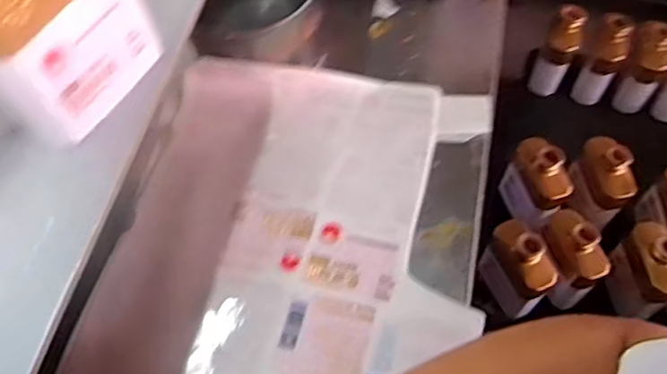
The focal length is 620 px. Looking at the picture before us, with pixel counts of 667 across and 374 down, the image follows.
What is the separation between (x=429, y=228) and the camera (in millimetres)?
509

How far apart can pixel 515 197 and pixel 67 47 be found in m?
0.806

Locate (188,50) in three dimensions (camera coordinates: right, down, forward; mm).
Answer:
(-138, -130, 591)

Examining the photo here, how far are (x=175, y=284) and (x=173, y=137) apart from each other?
134 millimetres

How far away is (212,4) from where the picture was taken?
0.591m

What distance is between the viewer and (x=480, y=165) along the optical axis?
0.539 meters

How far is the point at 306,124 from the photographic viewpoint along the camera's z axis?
562 mm

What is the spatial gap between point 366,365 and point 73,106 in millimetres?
274

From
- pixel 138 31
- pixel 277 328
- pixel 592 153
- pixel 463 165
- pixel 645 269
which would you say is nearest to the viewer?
pixel 138 31

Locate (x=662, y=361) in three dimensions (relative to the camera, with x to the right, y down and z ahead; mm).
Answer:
(163, 87, 308)

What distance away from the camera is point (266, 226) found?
523 millimetres

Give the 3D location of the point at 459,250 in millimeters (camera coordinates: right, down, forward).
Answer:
(101, 51, 499)

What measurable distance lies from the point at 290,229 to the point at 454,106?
18.3 centimetres

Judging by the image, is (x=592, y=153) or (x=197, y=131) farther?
(x=592, y=153)

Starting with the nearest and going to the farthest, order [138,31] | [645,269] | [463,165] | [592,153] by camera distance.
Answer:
[138,31]
[463,165]
[645,269]
[592,153]

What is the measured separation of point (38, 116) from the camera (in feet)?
1.323

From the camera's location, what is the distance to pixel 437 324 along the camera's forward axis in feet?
1.536

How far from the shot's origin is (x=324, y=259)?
50.5cm

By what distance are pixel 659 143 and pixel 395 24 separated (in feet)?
2.566

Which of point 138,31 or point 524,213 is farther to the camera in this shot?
point 524,213

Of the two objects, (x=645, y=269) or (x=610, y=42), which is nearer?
(x=645, y=269)

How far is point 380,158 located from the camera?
54.5cm

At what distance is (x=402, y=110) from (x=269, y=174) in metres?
0.132
